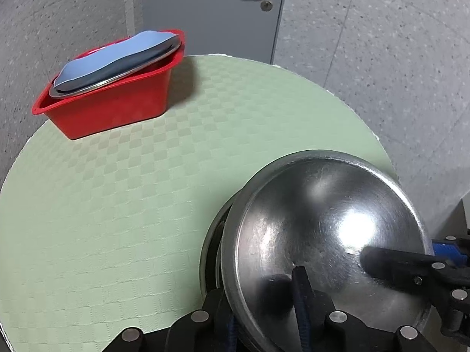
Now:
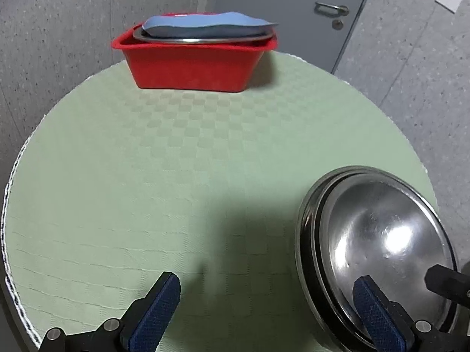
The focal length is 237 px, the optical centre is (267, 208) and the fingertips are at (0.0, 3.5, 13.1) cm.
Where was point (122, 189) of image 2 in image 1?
[75, 250]
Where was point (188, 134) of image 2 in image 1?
[118, 177]
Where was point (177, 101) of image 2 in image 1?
[106, 144]
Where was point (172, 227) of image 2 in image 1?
[121, 276]
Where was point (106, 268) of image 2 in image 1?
[79, 327]
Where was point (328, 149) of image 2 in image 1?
[258, 148]
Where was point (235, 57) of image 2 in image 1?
[145, 84]
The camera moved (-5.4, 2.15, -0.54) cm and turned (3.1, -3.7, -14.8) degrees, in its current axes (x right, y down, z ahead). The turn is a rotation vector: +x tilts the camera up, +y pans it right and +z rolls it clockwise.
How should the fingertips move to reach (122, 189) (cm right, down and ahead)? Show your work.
Same point in image 1: (75, 250)
Lens distortion: too large to triangulate
Depth by eye ≈ 20.1 cm
Right of the camera ≈ -14.3 cm
Down from the camera ≈ -1.9 cm
From the fingertips = (right, down, depth) - fingertips = (-14.3, -1.9, 20.1) - (0.0, 3.5, 13.1) = (-14.3, -5.4, 7.0) cm
Would closing now pinch that exact spot? no
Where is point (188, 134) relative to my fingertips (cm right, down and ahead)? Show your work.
Same point in image 1: (118, 177)
Lens distortion: too large to triangulate
Depth by eye ≈ 25.6 cm
Right of the camera ≈ -9.2 cm
Down from the camera ≈ -8.7 cm
From the fingertips = (right, down, depth) - fingertips = (-9.2, -8.7, 25.6) - (0.0, 3.5, 13.1) = (-9.2, -12.2, 12.5) cm
Would closing now pinch that exact spot? no
